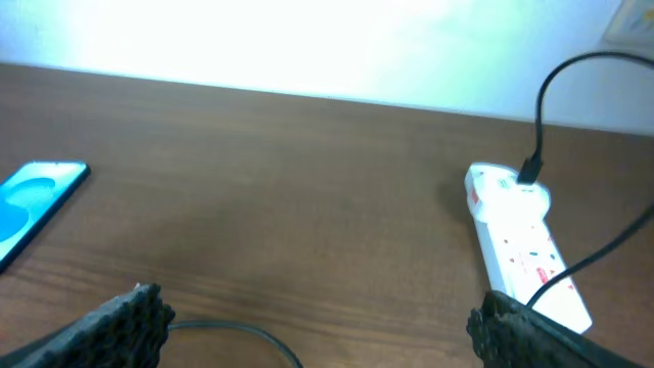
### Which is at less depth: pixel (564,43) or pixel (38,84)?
pixel (564,43)

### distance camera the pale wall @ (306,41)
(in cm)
53.5 centimeters

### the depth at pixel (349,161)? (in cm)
44.5 centimeters

